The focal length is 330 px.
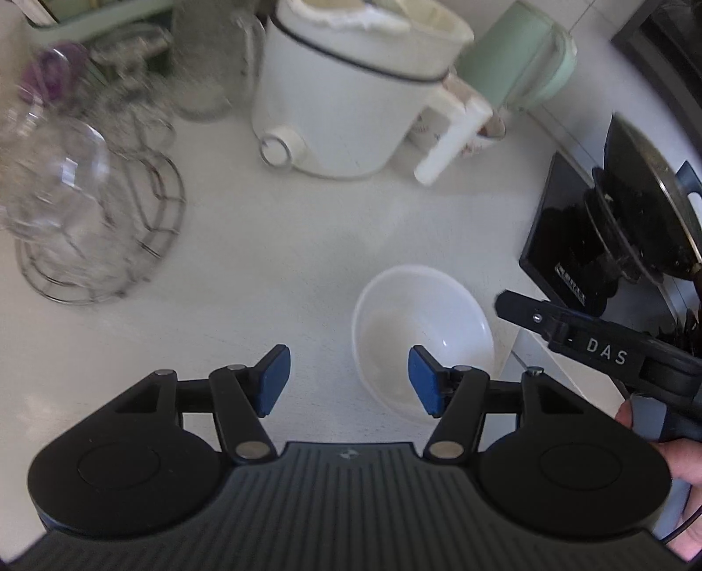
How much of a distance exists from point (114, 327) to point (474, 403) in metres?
0.229

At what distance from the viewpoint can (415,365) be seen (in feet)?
0.441

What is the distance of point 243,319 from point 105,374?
4.44 inches

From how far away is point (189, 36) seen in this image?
0.210 meters

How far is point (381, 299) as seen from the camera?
0.243m

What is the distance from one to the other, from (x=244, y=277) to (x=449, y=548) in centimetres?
23.1

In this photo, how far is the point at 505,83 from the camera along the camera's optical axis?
0.436 meters

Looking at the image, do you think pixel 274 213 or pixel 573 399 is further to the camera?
pixel 274 213

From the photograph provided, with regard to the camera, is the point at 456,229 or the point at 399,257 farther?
the point at 456,229

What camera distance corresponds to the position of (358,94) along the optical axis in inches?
8.65

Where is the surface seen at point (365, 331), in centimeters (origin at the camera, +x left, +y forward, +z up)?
(-1.2, 25.3, -4.3)

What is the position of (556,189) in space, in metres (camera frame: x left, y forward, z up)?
(-0.370, 0.490, 0.154)

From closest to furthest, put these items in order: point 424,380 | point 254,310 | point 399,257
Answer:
point 424,380 < point 254,310 < point 399,257

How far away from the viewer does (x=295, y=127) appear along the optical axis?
256 mm

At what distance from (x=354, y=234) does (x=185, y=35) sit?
0.252 meters

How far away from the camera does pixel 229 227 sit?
0.836 ft

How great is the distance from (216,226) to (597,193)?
1.782 ft

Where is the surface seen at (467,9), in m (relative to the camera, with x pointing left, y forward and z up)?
(-0.287, 0.564, 0.650)

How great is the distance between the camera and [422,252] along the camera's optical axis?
0.314 metres

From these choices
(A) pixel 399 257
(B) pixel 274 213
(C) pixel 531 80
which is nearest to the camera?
(B) pixel 274 213

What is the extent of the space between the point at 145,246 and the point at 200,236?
0.155ft

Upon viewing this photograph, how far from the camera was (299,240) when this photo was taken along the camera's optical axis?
272 millimetres
